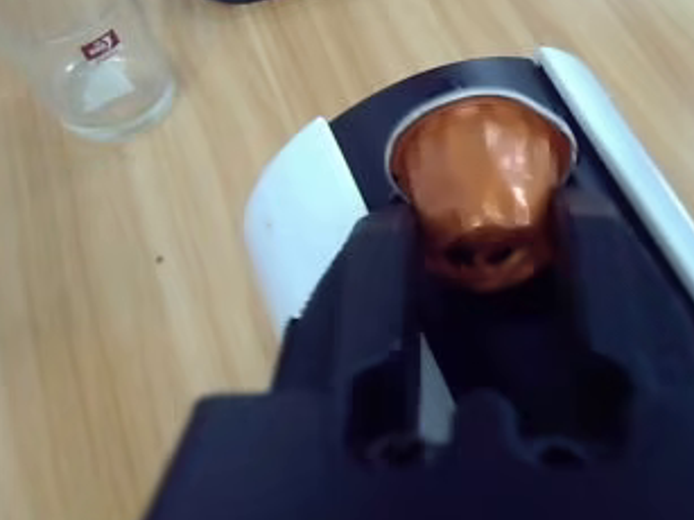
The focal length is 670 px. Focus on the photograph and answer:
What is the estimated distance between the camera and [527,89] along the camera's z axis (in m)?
0.144

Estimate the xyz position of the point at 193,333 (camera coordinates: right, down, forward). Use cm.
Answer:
(-7.5, 3.7, 36.1)

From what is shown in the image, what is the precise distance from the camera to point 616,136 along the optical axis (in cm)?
14.0

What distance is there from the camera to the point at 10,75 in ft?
1.446

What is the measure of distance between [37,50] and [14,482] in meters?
0.197

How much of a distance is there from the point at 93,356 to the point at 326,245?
26.6 cm

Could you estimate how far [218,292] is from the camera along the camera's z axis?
36.8 centimetres

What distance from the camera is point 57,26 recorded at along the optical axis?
40.3 centimetres

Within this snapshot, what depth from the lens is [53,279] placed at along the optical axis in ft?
1.248

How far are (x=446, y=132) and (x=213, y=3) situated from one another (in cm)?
38.1

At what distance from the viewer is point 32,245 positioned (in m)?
0.390

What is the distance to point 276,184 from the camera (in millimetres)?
147

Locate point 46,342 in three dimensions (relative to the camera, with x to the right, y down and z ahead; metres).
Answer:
(-0.144, 0.040, 0.366)

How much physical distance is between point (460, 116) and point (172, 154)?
31.6cm

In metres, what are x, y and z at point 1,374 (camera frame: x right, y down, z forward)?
(-0.163, 0.054, 0.362)

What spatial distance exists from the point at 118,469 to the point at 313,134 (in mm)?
248

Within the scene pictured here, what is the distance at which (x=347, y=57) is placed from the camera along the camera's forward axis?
1.398ft
